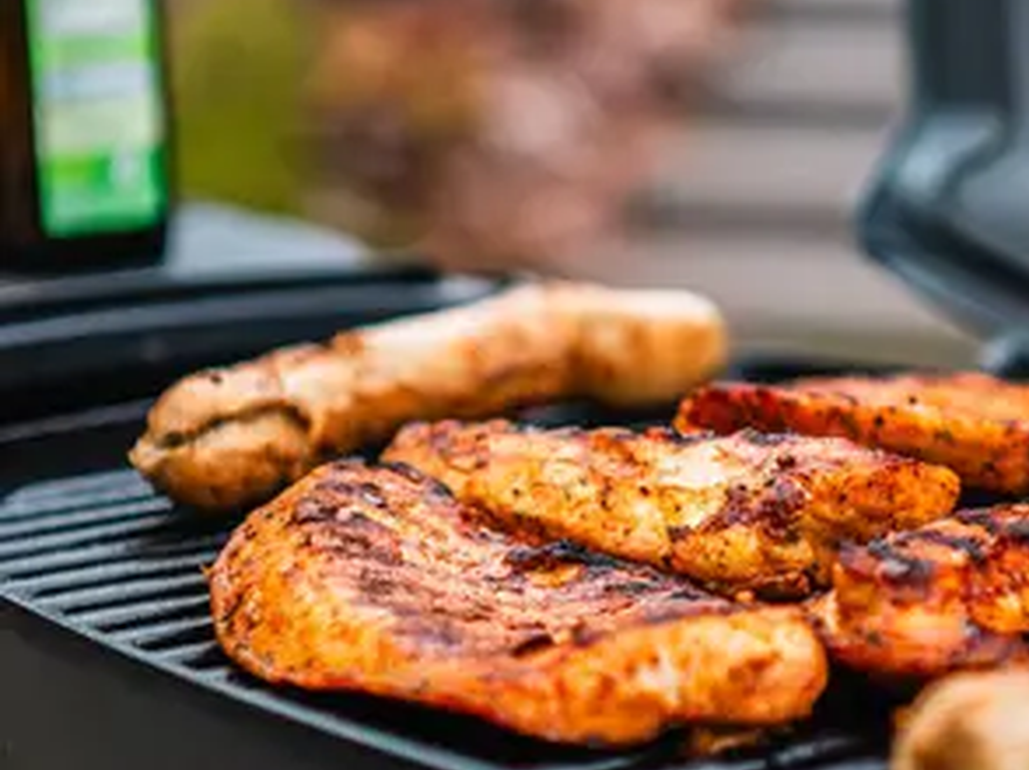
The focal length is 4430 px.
What's the camera's distance to the bratwurst sausage located at (421,379) in inches? Tell me briefly.
Roughly 47.6 inches from the viewpoint.
What's the distance between the spot at pixel (64,715) and the bratwurst sausage located at (421,379) in inches? Tell me briefly.
Approximately 5.4 inches.
How far back from the lens is the spot at pixel (117,362) in inches? Tell me briefly.
Approximately 49.0 inches.
